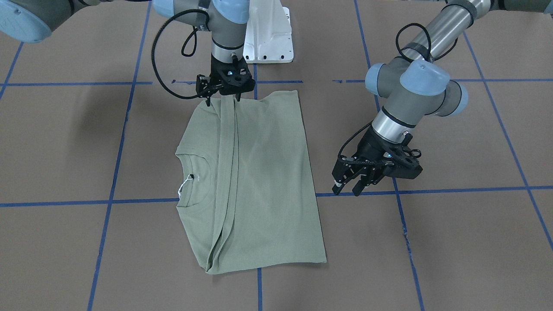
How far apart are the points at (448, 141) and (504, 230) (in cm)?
28.9
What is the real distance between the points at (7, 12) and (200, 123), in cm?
48.3
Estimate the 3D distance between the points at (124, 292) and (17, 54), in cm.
89.2
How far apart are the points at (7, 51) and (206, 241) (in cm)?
96.0
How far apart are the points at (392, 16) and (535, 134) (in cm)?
64.5
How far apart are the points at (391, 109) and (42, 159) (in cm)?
93.5
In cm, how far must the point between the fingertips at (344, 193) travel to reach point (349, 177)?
7.2
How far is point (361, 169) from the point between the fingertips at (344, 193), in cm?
9.7
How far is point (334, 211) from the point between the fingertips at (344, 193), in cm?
12.1
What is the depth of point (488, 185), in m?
0.878
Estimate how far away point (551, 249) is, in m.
0.810
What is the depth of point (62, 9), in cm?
72.1
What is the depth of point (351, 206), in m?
0.837
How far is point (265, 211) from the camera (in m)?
0.806
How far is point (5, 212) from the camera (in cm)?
78.3
